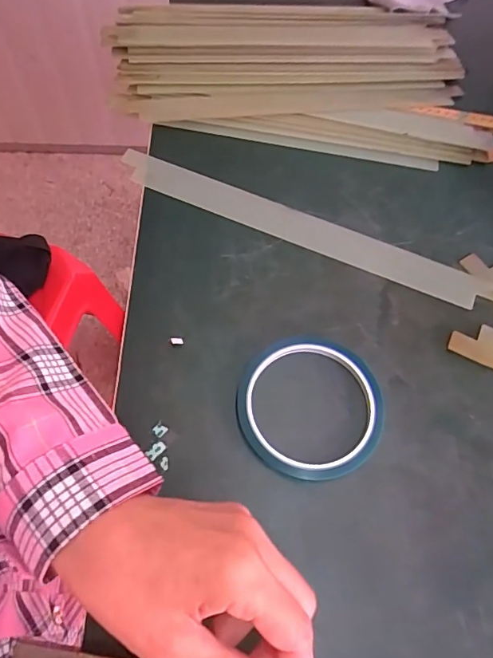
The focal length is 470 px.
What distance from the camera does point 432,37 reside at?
42.7 cm

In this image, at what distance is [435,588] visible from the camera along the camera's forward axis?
267mm

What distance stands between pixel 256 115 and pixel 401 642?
393mm

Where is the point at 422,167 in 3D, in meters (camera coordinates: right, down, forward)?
(0.149, -0.137, 0.398)

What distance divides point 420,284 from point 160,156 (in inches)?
9.35

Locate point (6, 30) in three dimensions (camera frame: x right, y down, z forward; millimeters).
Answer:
(-558, -694, 1061)

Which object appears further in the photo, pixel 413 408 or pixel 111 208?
pixel 111 208

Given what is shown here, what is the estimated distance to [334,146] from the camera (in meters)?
0.408

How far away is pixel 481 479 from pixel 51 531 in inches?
9.74

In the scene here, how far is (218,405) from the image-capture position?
30.4 cm

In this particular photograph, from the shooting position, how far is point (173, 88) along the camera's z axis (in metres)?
0.413

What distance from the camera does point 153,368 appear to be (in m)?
0.313

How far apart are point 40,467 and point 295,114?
35.2cm

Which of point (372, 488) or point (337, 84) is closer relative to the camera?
point (372, 488)

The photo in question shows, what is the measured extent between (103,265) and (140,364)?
995mm

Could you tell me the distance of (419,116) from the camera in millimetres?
411

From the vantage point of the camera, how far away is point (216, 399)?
306 mm

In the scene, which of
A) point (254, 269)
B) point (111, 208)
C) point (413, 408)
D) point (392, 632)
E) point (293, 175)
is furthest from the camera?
point (111, 208)

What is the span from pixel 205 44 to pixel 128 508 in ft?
1.308

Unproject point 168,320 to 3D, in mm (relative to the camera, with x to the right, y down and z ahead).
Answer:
(-55, -6, 328)

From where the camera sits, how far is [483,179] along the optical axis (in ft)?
1.302

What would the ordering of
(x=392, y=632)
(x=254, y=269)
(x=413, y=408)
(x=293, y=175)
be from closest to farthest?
(x=392, y=632) → (x=413, y=408) → (x=254, y=269) → (x=293, y=175)
